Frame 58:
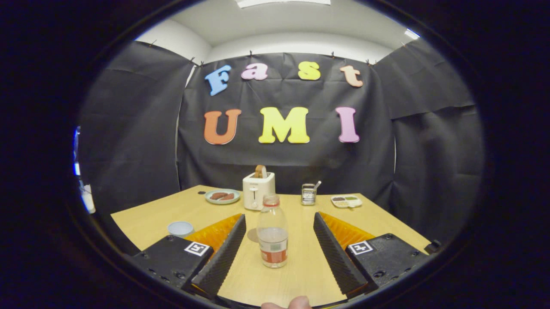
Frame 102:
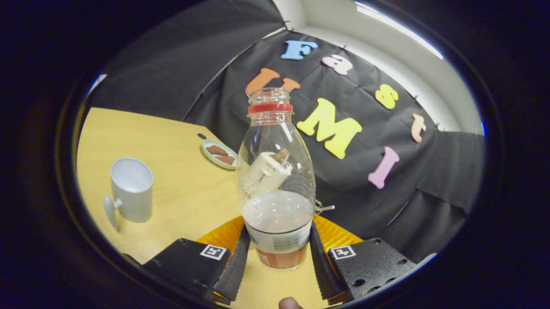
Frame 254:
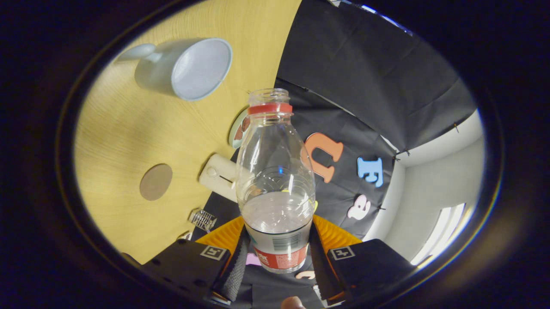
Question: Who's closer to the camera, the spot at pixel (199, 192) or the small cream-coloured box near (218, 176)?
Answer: the small cream-coloured box near (218, 176)

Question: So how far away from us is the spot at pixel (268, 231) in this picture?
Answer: ~3.6 inches

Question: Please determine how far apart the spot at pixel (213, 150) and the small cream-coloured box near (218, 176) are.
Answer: ~4.9 inches

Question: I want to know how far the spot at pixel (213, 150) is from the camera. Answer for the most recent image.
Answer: ~19.2 inches

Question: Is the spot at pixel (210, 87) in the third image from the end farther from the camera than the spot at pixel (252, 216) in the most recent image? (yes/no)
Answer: yes

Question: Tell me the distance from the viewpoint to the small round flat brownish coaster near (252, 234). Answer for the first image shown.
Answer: ~15.5 inches

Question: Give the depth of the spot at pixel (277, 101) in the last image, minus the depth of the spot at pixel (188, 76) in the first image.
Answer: -39.6 inches

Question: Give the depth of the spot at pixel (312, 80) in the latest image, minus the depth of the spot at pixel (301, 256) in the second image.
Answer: 29.1 inches

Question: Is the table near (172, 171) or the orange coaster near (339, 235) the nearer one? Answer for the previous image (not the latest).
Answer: the orange coaster

